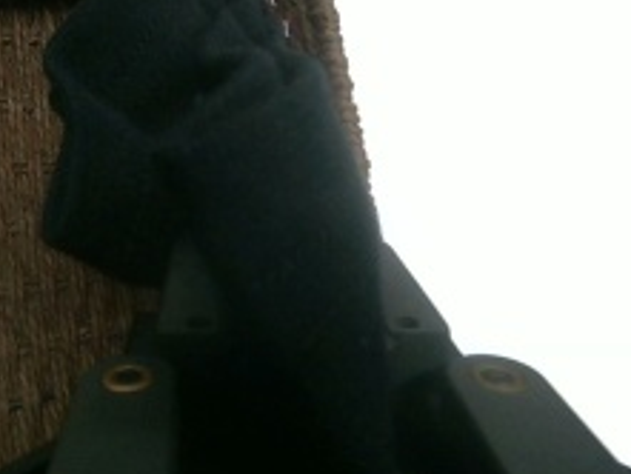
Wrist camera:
the spot at [244, 381] distance from lens - 7.9 centimeters
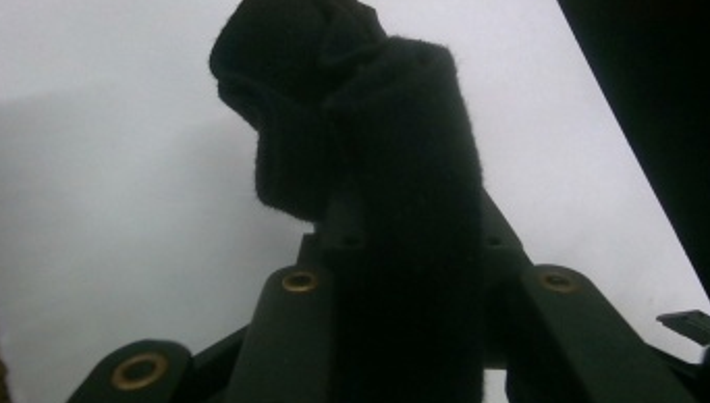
the spot at [154, 192] distance from lens - 26.3 centimeters
